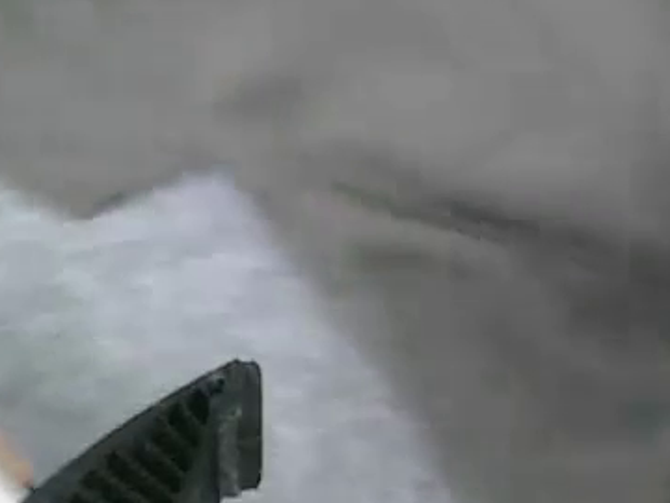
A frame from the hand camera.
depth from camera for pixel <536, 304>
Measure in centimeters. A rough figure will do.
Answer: 24 centimeters.
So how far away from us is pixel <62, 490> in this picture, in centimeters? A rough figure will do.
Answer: 10 centimeters.
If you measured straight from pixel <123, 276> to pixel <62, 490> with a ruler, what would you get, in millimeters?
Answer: 138 millimeters.
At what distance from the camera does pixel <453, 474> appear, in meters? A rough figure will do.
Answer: 0.26 meters.
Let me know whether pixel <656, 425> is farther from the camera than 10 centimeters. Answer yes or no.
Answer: Yes.
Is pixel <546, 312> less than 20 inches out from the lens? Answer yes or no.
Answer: Yes.
